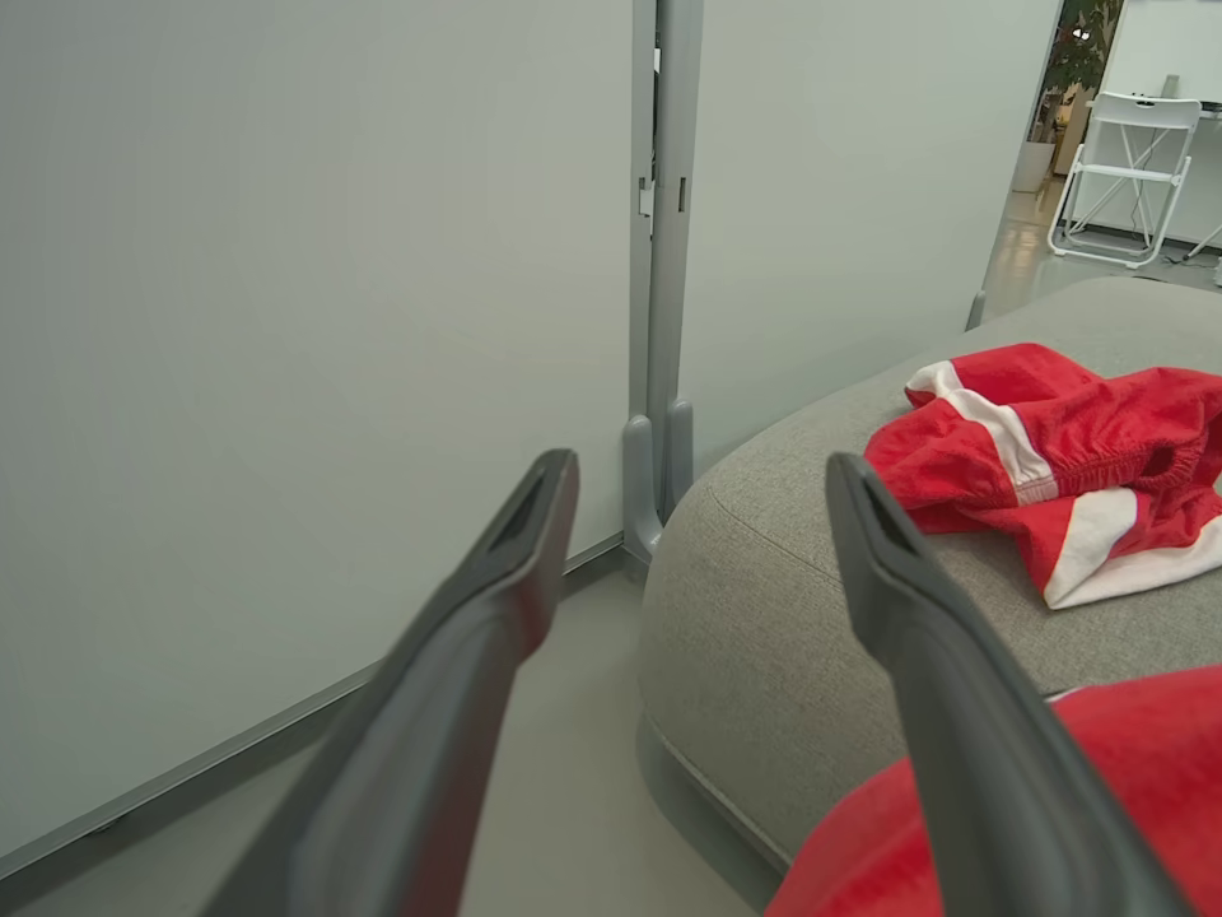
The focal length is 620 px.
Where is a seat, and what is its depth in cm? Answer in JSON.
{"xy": [1166, 116], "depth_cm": 261.6}
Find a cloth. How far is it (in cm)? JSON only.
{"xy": [1064, 456], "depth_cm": 32.2}
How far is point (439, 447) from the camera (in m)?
0.548
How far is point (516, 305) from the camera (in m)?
0.554
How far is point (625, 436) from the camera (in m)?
0.716
